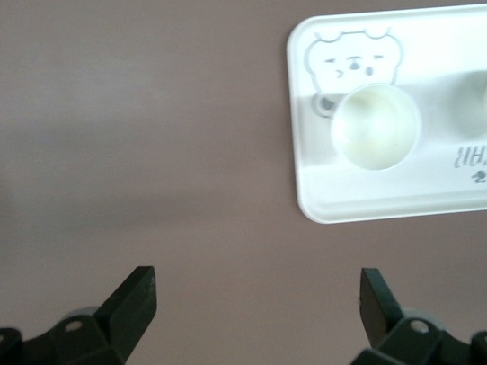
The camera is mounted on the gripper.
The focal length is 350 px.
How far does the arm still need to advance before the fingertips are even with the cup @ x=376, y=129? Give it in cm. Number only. 22.5
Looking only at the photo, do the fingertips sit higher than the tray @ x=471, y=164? No.
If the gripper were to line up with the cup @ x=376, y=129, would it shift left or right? right
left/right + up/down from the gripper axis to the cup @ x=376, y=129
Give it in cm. right: 11.6 / up: 7.1
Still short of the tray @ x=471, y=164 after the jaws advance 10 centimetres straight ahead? Yes.
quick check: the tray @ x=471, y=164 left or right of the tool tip right
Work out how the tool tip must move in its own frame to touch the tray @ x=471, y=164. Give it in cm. right: 22.7 / up: 3.2 / forward: 23.1
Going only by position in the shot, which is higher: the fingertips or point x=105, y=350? The fingertips.
